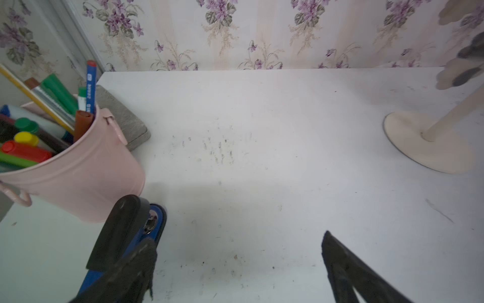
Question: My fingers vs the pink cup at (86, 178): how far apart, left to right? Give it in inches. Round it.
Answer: left 6

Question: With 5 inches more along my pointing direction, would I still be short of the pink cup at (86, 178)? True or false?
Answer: false

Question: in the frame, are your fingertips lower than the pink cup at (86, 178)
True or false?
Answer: true

